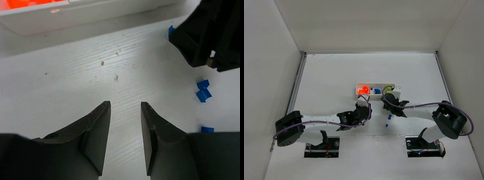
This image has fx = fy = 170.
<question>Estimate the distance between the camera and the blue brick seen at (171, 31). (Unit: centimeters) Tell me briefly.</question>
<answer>Looks like 25.3 centimeters.</answer>
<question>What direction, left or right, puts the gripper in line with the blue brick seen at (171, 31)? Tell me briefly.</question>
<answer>Easy: right.</answer>
